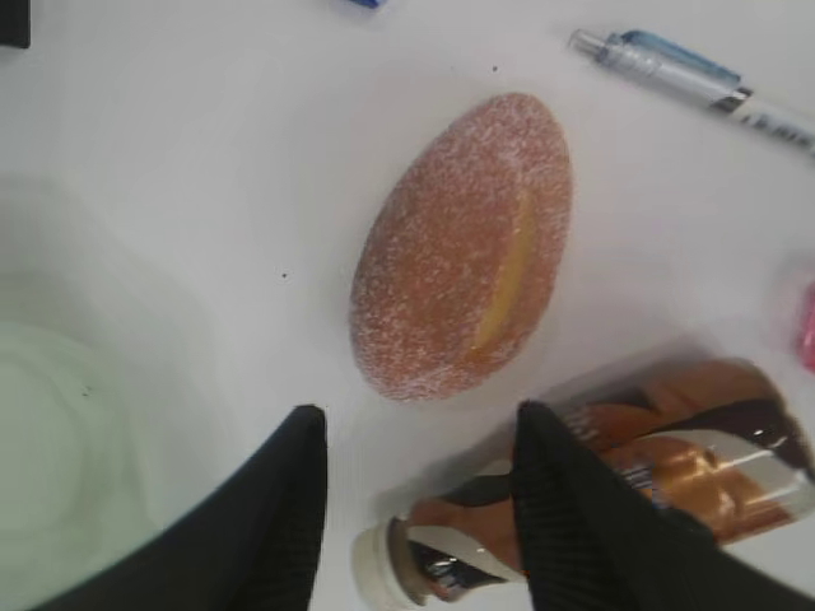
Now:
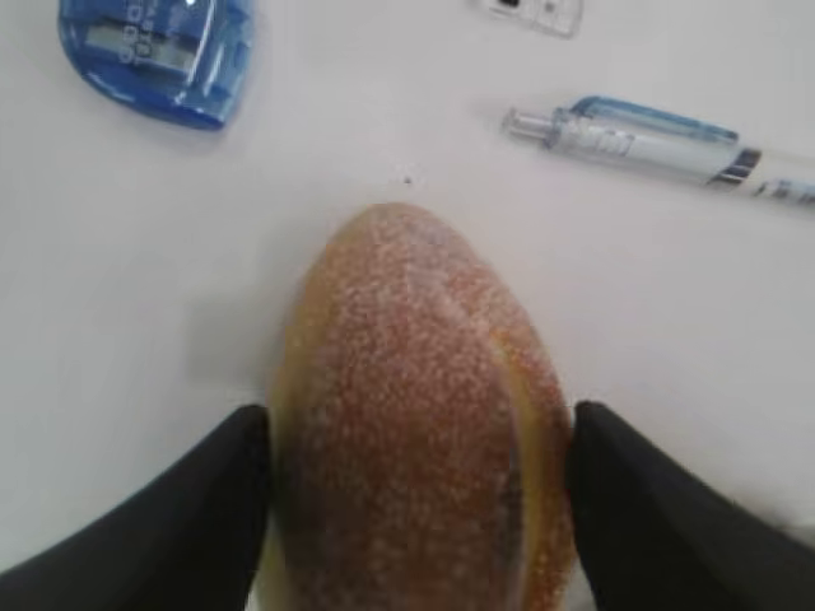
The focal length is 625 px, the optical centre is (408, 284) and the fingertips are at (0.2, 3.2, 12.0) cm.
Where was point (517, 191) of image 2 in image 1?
[571, 89]
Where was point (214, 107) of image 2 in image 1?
out of view
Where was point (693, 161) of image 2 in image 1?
[700, 88]
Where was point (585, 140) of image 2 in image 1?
[625, 59]
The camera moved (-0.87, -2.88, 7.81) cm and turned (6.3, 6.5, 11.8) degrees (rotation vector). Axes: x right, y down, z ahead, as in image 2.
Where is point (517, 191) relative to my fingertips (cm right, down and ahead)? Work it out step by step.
Same point in image 1: (571, 89)
Lens distortion: small
Without the rotation = (571, 89) rotated by (-6.3, -6.5, -11.8) degrees = (460, 144)
Disparity in x = 460 - 517 = -57 px
Pixels from centre = 460 - 408 = 52 px
Depth = (focal length * move right - pixels from centre * move ahead) / disparity = (625 * (-0.87) - 52 * 7.81) / (-57) = (-543.75 - 406.12) / (-57) = -949.87 / (-57) = 16.7 cm
Right of the camera = (x - centre x) * depth / focal length = (517 - 408) * 16.7 / 625 = 2.9 cm
Down from the camera = (y - centre y) * depth / focal length = (191 - 284) * 16.7 / 625 = -2.5 cm
Offset = (right, down, depth) - fingertips = (2.9, -2.5, 16.7) - (0.2, 3.2, 12.0) = (2.7, -5.7, 4.7) cm
Is that point where the fingertips would close? no
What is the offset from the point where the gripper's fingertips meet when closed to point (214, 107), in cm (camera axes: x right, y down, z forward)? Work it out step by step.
Same point in image 1: out of view, so can't triangulate
Depth: about 14.9 cm
Right of the camera = (x - centre x) * depth / focal length = (214 - 408) * 14.9 / 625 = -4.6 cm
Down from the camera = (y - centre y) * depth / focal length = (107 - 284) * 14.9 / 625 = -4.2 cm
Offset = (right, down, depth) - fingertips = (-4.6, -4.2, 14.9) - (0.2, 3.2, 12.0) = (-4.8, -7.4, 2.9) cm
Is that point where the fingertips would close? no
